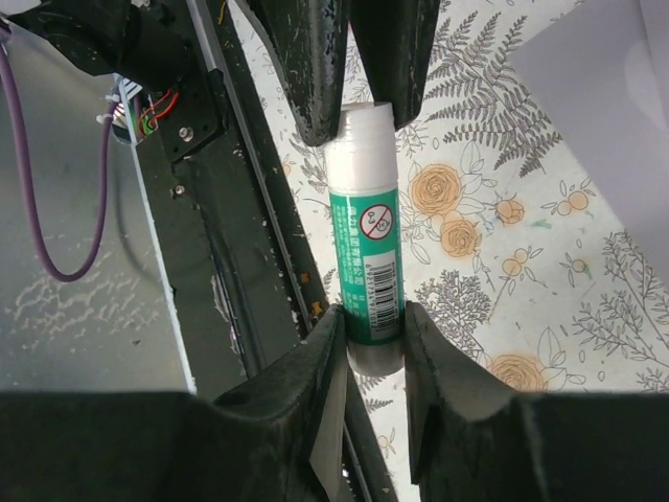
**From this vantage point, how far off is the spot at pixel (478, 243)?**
310 millimetres

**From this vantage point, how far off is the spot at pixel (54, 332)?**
523 millimetres

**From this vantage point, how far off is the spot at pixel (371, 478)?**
327 millimetres

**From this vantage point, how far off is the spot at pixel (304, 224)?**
383 millimetres

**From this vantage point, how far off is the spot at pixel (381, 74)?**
114 millimetres

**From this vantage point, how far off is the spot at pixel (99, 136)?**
537 millimetres

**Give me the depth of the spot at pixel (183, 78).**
466 millimetres

